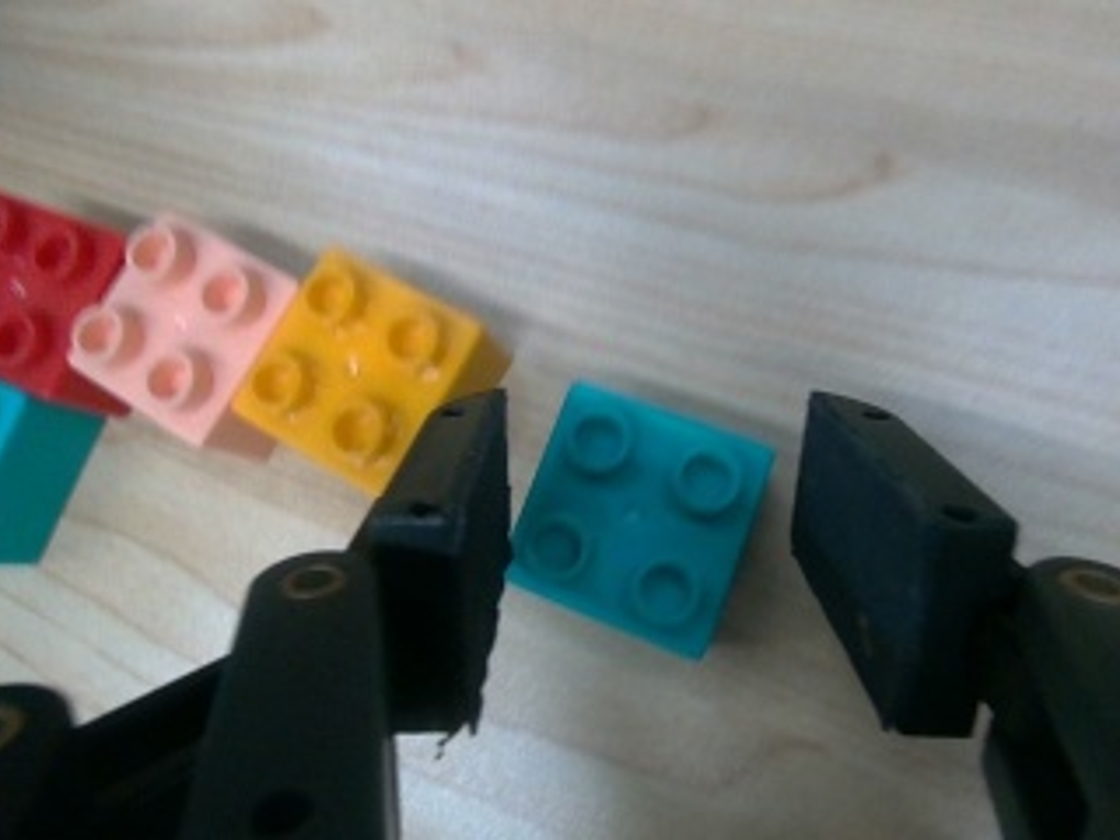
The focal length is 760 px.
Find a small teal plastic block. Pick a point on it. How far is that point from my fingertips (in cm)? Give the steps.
Where the fingertips would meet: pixel (639, 463), depth: about 11.2 cm
Small teal plastic block: pixel (642, 519), depth: about 11.3 cm
Ahead = object depth - fingertip depth = 11.3 - 11.2 = 0.1 cm
Right of the fingertips: about 0.0 cm
Down from the fingertips: about 0.8 cm
Total distance = sqrt(ahead^2 + right^2 + down^2) = sqrt(0.1^2 + 0.0^2 + 0.8^2) = 0.8 cm
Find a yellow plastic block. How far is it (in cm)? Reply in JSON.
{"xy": [365, 372], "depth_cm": 12.0}
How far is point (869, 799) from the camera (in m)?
0.11
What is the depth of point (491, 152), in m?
0.15
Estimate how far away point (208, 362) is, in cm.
12.5
